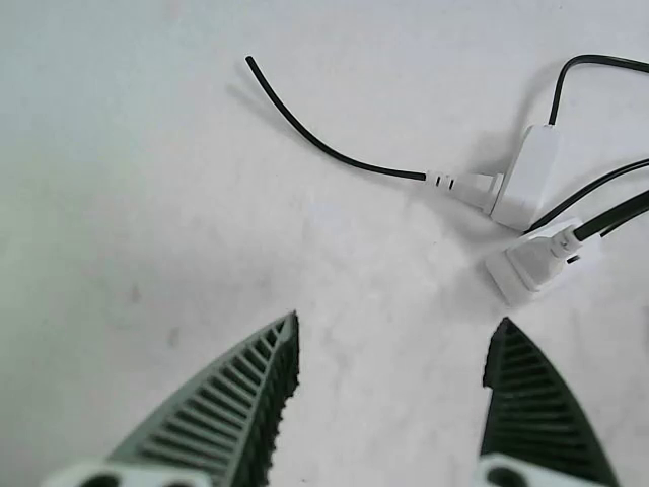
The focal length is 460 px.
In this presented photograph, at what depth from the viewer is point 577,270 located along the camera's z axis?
0.234 meters

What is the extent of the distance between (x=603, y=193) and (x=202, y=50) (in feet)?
0.831

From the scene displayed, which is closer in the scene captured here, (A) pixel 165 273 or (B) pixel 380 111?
(A) pixel 165 273

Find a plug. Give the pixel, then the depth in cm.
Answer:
(477, 185), 23.4 cm

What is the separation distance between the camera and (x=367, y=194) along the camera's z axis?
253 mm

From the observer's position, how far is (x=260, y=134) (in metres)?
0.269

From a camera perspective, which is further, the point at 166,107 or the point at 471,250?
the point at 166,107

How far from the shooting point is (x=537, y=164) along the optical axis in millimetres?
225

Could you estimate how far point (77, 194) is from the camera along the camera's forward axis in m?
0.256

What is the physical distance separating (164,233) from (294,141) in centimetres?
9.0

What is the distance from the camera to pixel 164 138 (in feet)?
0.882

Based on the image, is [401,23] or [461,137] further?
[401,23]

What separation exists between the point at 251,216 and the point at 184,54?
0.125m

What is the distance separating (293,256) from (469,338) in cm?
9.6

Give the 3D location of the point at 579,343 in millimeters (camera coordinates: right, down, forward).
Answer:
(123, 47, 221)

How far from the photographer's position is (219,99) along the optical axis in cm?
27.9

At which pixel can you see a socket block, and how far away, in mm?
(532,178), 223 mm

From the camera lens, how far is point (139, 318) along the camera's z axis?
0.229 m

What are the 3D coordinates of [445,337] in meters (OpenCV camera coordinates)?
(0.059, 0.045, 0.223)
